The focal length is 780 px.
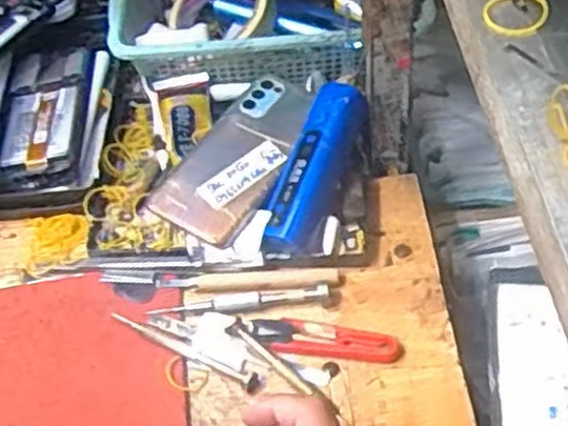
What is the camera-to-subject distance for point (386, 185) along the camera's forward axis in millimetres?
605

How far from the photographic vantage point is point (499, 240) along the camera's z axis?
0.662 m

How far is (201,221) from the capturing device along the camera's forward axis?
0.555m

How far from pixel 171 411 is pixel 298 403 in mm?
131

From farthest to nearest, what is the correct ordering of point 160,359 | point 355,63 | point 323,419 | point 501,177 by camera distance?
point 501,177, point 355,63, point 160,359, point 323,419

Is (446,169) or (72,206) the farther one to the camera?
(446,169)

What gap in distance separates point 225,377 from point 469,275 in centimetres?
25.7

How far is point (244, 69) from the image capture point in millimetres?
652

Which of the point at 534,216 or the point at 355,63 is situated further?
the point at 355,63

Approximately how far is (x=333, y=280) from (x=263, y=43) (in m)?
0.208

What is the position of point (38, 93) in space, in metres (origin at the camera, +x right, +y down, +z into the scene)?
(-0.203, -0.099, 0.652)

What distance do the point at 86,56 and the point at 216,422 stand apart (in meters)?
0.345

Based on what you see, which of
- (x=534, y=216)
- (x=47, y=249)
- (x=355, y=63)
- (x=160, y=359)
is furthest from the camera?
(x=355, y=63)

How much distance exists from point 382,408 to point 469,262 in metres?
0.219

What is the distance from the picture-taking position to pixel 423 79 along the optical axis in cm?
79.9

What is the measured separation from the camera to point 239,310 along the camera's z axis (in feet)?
1.764

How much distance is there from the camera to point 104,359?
51.9 cm

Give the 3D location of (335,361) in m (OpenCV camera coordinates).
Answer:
(0.033, 0.096, 0.508)

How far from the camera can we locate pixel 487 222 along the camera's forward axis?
66.9cm

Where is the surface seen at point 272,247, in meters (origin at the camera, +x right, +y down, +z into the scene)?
(-0.008, 0.024, 0.548)

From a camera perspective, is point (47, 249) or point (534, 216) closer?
point (534, 216)

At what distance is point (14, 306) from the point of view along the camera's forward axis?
1.819ft

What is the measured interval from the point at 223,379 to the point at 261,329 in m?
0.043
